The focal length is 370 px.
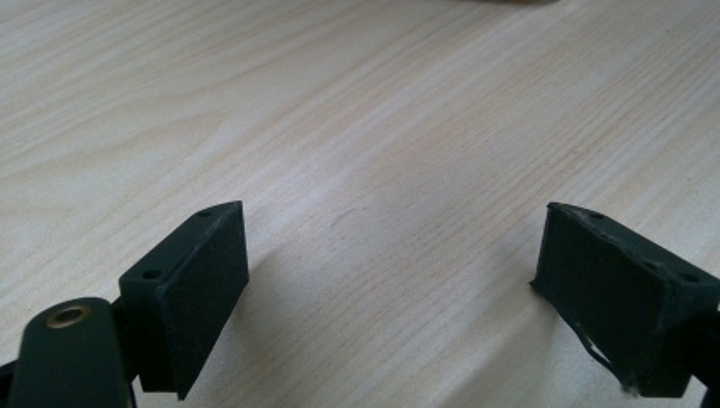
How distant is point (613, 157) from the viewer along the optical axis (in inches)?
4.78

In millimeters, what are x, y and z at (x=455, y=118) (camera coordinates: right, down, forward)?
(34, -30, 130)

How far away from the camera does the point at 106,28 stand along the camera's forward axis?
6.12 inches

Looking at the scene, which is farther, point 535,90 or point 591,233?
point 535,90

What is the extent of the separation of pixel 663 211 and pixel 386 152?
0.09m

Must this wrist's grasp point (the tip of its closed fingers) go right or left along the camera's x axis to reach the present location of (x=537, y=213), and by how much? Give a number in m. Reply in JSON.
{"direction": "right", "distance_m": 0.045}

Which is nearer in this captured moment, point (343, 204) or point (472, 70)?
point (343, 204)

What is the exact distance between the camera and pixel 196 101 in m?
0.14

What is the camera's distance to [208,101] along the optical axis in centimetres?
13.6

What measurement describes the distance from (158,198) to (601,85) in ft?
0.53

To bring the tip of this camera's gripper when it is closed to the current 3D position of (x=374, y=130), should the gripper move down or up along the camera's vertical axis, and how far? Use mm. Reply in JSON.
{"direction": "up", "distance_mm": 33}

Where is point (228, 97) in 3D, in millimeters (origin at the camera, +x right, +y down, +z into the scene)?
(-49, -39, 136)

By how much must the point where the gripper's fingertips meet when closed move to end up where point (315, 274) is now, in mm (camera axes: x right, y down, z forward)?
(-22, 13, -9)

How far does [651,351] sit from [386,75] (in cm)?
11.4

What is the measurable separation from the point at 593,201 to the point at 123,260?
0.471 feet

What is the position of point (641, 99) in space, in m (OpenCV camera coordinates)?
(0.102, -0.038, 0.133)

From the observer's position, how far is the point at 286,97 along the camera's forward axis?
136mm

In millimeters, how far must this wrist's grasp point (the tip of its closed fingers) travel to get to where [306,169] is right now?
34

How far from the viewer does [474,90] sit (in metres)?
0.14

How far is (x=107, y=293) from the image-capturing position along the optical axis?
0.338 feet

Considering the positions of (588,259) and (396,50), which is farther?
(396,50)

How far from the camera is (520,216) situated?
0.11m

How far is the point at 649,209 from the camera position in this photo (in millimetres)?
112

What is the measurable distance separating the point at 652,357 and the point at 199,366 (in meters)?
0.08

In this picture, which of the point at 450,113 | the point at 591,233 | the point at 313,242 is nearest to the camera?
the point at 591,233

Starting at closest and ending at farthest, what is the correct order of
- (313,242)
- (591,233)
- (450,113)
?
(591,233) → (313,242) → (450,113)
